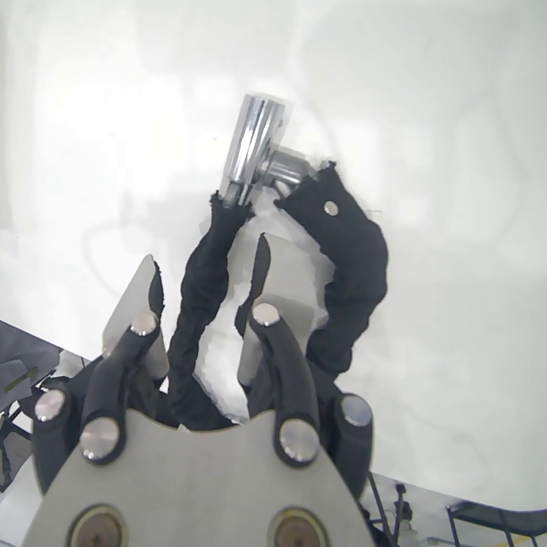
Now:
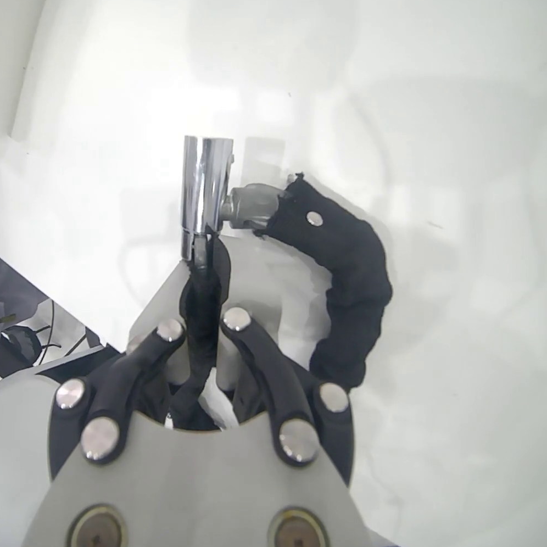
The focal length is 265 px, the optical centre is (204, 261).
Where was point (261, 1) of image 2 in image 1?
[165, 69]
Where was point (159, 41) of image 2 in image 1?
[94, 122]
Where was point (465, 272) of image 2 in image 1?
[418, 243]
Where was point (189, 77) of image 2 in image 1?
[128, 144]
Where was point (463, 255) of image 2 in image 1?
[410, 229]
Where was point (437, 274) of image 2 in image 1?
[393, 250]
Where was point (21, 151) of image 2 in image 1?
[10, 236]
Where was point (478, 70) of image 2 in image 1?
[367, 70]
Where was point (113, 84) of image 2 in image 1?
[69, 164]
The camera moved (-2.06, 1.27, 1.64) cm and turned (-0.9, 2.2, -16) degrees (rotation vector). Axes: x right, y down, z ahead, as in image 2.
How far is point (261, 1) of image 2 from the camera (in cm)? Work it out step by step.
Same point in image 1: (165, 69)
Lens distortion: too large to triangulate
Estimated depth ≈ 10.3 cm
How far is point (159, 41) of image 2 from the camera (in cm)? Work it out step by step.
Same point in image 1: (94, 122)
Lens distortion: too large to triangulate
Estimated depth ≈ 12.4 cm
